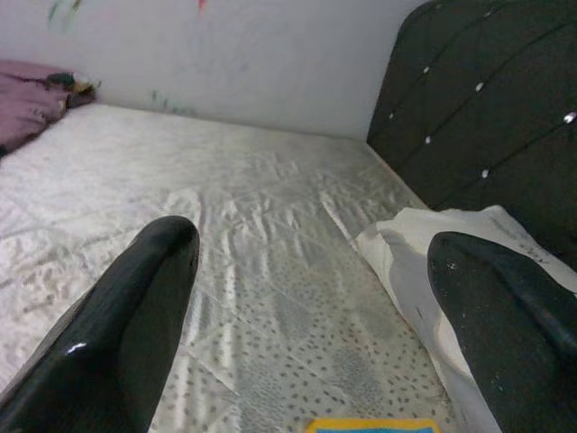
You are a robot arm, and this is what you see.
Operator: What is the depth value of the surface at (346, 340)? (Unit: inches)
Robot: The estimated depth of the surface at (346, 340) from the camera is 23.0 inches.
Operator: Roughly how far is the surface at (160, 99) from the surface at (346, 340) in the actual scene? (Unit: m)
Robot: distance from the surface at (160, 99) to the surface at (346, 340) is roughly 1.144 meters
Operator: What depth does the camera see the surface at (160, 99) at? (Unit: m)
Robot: The camera is separated from the surface at (160, 99) by 1.353 meters.
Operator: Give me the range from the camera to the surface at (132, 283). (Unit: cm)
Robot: Along the camera's viewing axis, the surface at (132, 283) is 6.8 centimeters out.
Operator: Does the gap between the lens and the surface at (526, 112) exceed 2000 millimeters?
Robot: no
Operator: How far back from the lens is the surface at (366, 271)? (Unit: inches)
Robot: Looking through the camera, the surface at (366, 271) is about 29.9 inches away.
